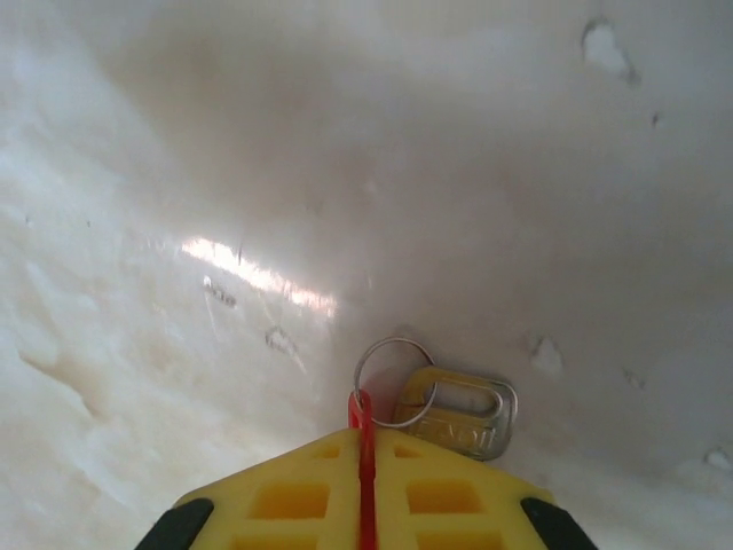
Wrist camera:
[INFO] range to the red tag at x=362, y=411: 3.7 inches
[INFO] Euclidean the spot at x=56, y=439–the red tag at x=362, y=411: 3.6 inches
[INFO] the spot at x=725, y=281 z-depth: 3.0 inches
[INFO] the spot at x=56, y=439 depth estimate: 4.8 inches
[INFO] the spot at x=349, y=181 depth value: 3.4 inches
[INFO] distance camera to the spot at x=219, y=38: 3.3 inches
